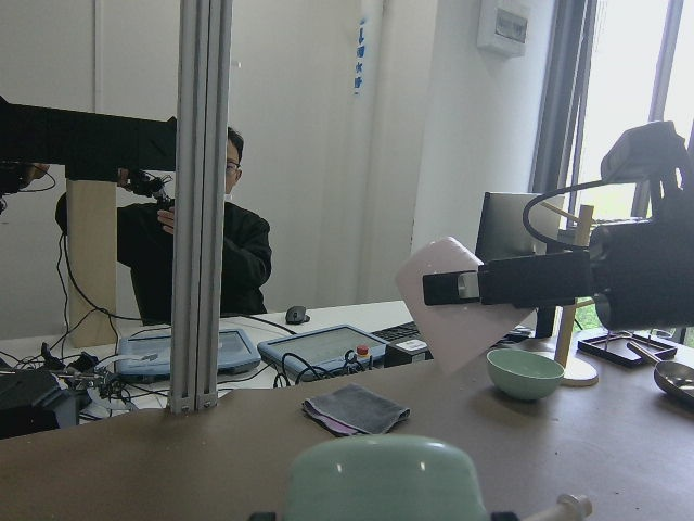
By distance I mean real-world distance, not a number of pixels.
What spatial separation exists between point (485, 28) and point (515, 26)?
202 millimetres

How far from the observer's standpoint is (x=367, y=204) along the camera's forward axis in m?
2.77

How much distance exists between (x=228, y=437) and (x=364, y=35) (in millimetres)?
2411

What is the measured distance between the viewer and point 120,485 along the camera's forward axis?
0.57m

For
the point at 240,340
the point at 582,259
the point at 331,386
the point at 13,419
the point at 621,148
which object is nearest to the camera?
the point at 582,259

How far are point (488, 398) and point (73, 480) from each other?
63.7 cm

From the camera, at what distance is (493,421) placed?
0.79 meters

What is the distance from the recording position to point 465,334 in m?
0.33

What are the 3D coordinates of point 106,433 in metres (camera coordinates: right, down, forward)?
(-0.318, 0.225, 0.666)

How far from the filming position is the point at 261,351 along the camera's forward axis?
48.16 inches

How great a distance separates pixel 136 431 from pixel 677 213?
0.66 m

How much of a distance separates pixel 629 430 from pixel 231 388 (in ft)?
2.40

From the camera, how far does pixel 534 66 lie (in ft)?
9.46

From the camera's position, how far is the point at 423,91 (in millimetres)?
2467

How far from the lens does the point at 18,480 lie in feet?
1.84

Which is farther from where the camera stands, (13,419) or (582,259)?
(13,419)

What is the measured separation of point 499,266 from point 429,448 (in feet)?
0.65

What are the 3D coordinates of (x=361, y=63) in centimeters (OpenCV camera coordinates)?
(7.4, -104.9, 265.0)

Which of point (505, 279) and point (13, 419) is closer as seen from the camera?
point (505, 279)

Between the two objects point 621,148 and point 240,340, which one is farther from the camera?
point 240,340

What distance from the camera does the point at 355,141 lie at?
273.5cm

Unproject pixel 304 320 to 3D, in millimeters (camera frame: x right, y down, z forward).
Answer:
(-132, 174, 1529)

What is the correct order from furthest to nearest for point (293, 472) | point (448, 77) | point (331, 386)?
1. point (448, 77)
2. point (331, 386)
3. point (293, 472)
